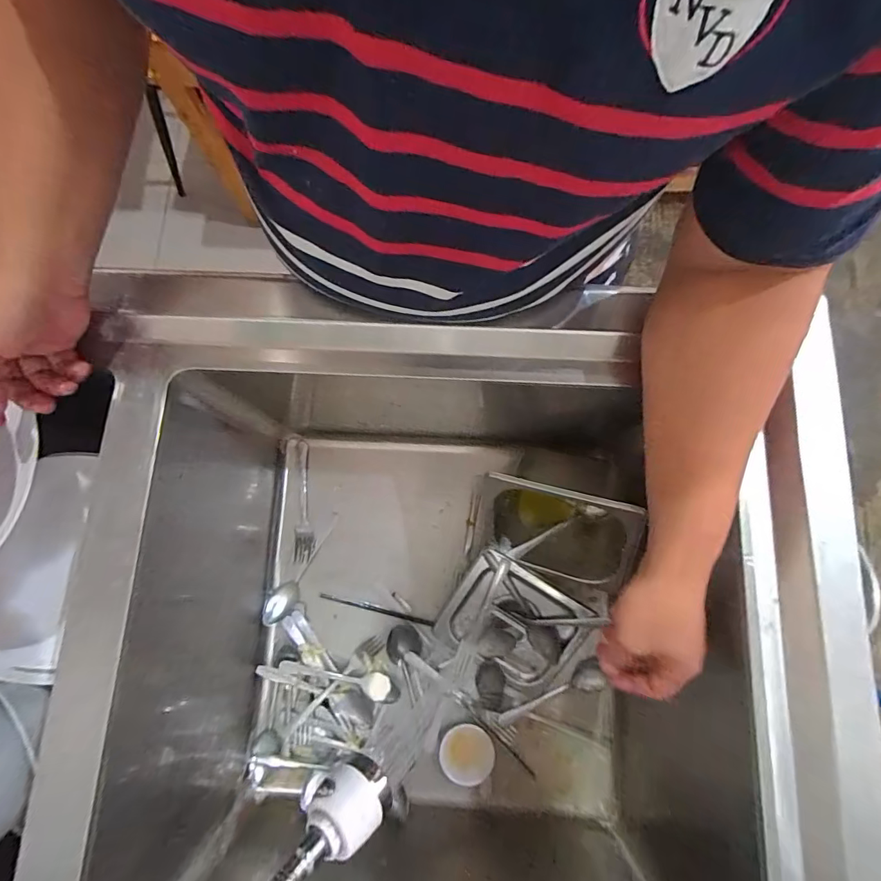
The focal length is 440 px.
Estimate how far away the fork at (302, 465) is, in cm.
65.3
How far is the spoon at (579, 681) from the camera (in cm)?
60.8
